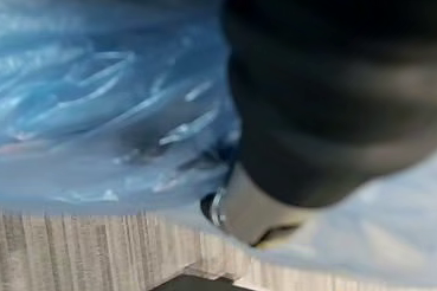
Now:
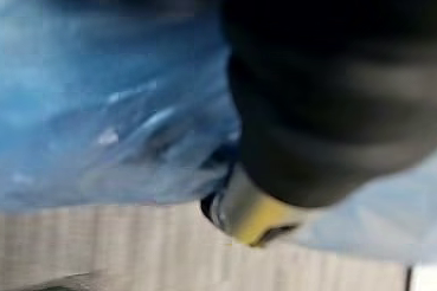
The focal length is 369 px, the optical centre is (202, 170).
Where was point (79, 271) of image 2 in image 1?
[191, 261]
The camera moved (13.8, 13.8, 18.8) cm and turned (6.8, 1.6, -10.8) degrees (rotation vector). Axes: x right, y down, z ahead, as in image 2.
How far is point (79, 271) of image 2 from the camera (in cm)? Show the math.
Same point in image 1: (191, 261)
Lens distortion: small
Corrected for the turn = (191, 261) rotated by (-6.8, -1.6, 10.8) degrees = (158, 304)
Disparity in x = 158 - 79 = 79 px
Pixels from centre = 158 - 202 = -44 px
Depth = (focal length · move right - pixels from centre · move ahead) / disparity = (369 · 13.8 - (-44) · 18.8) / 79 = (5092.2 - (-827.2)) / 79 = 5919.4 / 79 = 74.9 cm
